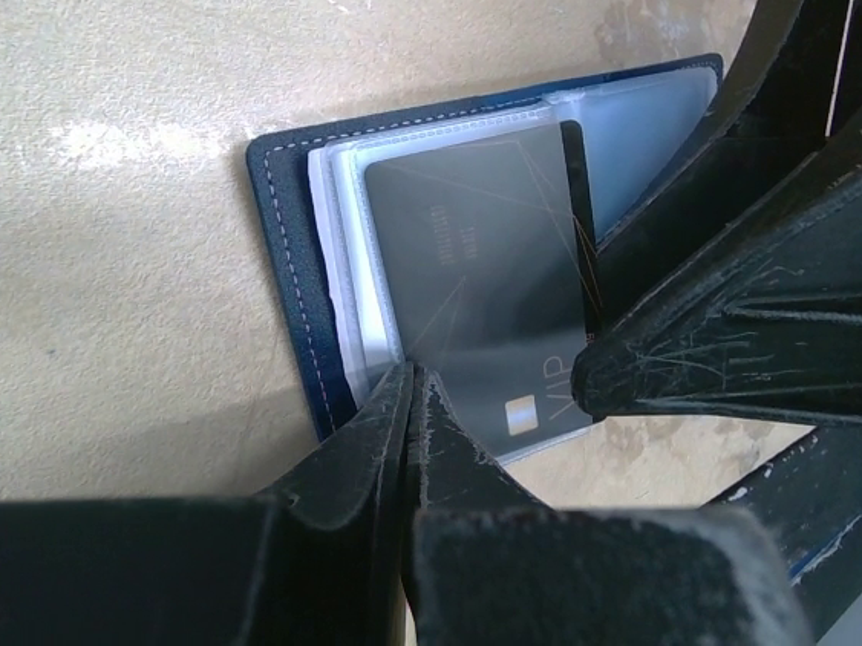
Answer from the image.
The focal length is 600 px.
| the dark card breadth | 5.3 centimetres. |
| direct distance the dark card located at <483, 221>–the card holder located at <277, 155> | 5.0 centimetres. |
